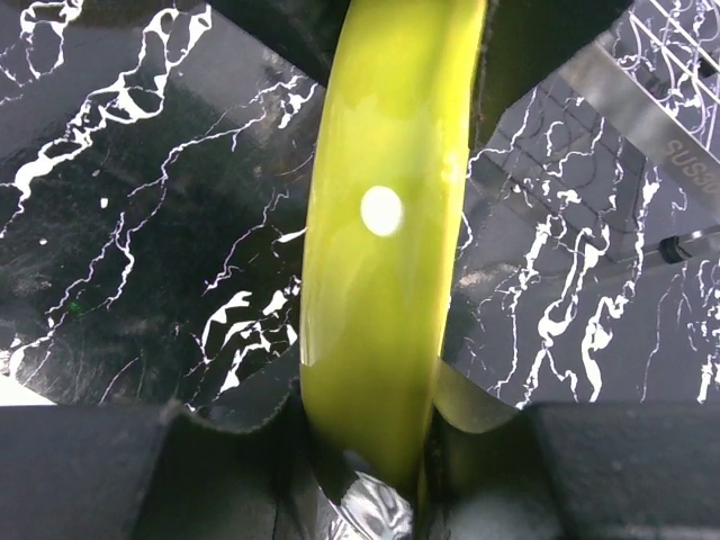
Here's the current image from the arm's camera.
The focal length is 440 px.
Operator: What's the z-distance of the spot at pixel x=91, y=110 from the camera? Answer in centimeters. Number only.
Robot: 21.3
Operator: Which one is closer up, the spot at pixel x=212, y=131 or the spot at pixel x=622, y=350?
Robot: spot at pixel x=212, y=131
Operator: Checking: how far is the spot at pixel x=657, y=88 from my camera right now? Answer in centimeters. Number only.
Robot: 42.7
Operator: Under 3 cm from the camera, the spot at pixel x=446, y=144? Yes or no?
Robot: no
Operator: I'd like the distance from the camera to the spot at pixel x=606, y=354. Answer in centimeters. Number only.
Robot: 31.4
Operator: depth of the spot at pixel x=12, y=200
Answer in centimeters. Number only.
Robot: 19.1
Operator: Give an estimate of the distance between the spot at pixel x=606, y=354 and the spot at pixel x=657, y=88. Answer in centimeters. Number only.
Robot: 28.9
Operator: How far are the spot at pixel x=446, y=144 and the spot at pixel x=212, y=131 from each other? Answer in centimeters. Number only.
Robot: 19.9
